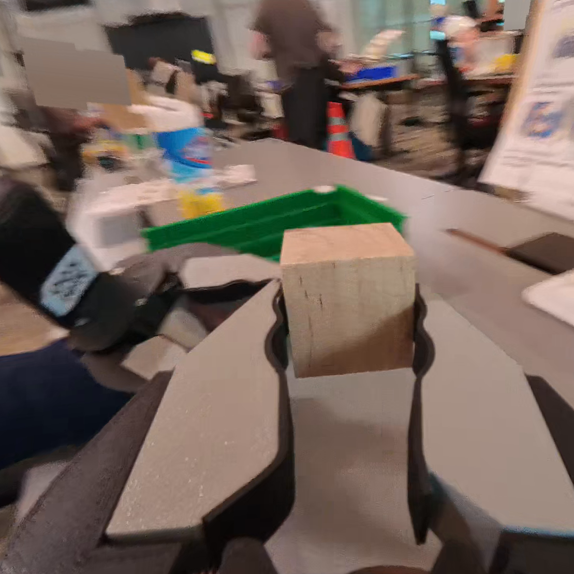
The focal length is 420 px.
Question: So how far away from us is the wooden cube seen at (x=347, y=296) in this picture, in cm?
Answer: approx. 12.0 centimetres

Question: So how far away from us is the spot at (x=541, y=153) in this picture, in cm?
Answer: approx. 36.9 centimetres

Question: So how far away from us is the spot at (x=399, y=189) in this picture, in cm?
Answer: approx. 90.7 centimetres

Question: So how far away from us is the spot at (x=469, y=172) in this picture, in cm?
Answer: approx. 334.3 centimetres

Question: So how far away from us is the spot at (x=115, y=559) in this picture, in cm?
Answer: approx. 6.0 centimetres

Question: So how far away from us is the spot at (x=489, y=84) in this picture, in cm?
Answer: approx. 263.8 centimetres

